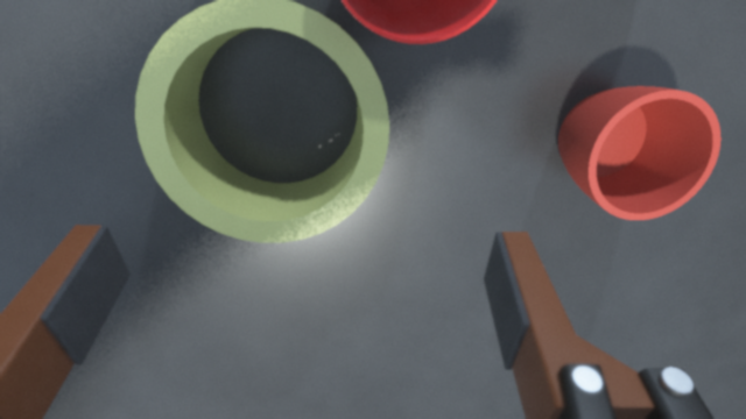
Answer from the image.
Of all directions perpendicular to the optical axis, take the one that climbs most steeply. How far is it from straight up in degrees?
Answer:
67
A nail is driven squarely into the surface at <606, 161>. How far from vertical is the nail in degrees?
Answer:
0
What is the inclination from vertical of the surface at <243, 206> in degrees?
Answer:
0
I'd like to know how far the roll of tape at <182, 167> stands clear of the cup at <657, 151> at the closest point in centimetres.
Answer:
8.8
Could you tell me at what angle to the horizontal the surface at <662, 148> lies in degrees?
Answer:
79
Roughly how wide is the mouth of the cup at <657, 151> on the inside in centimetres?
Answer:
5.2
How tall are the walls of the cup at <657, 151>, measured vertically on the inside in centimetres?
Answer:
3.8
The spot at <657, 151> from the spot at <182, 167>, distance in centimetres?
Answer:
22.5
